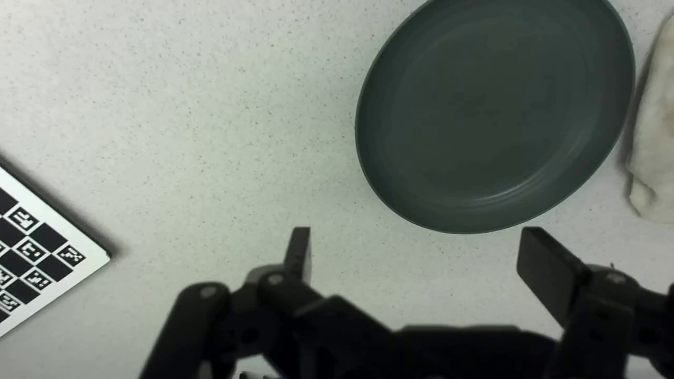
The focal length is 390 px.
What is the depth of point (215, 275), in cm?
48.9
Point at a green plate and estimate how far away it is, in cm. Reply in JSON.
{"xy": [499, 85], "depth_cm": 37.0}
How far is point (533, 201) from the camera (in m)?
0.42
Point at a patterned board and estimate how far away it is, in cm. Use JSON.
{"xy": [50, 254], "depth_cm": 43.9}
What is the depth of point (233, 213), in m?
0.44
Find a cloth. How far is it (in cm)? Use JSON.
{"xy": [651, 162], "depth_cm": 42.2}
